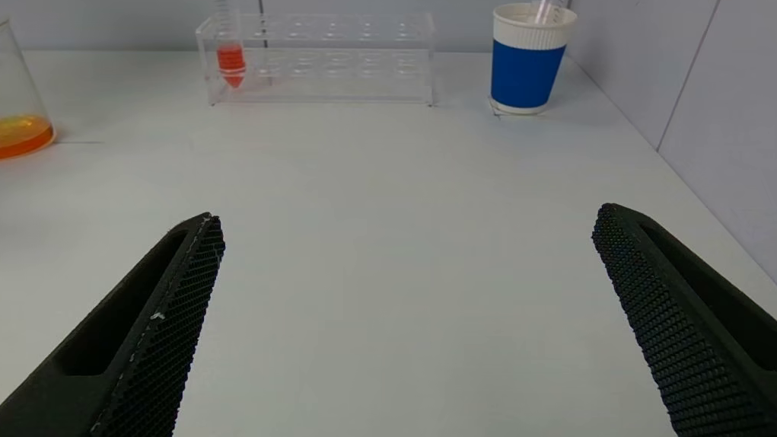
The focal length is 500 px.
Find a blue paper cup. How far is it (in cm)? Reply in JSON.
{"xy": [530, 45], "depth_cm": 45.2}
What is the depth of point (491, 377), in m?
0.257
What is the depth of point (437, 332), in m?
0.282
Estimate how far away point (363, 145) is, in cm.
45.4
